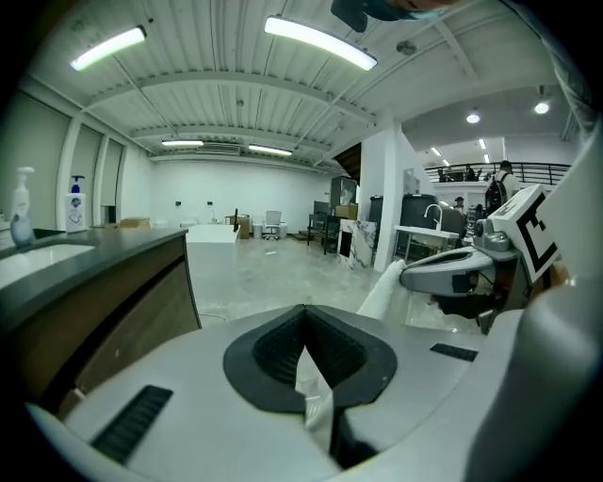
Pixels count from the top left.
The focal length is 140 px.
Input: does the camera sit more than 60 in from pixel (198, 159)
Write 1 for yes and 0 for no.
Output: 1
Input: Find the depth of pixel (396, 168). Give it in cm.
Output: 192.8 cm
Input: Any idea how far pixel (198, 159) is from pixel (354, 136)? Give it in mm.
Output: 4689 mm
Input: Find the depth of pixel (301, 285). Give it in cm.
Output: 160.8 cm
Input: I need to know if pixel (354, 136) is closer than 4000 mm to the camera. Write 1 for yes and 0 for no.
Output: 1
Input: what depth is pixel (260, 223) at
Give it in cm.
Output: 466.9 cm
